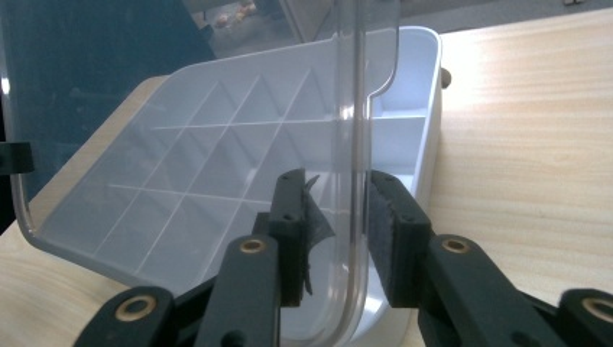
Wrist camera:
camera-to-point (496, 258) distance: 7.9 inches
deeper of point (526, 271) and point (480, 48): point (480, 48)
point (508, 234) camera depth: 8.1 inches
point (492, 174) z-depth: 9.3 inches
